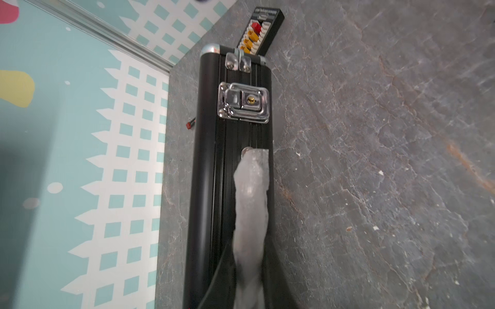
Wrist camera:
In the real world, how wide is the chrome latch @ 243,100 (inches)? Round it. Probably around 1 in.
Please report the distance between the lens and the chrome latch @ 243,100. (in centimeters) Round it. Estimated at 13 cm.
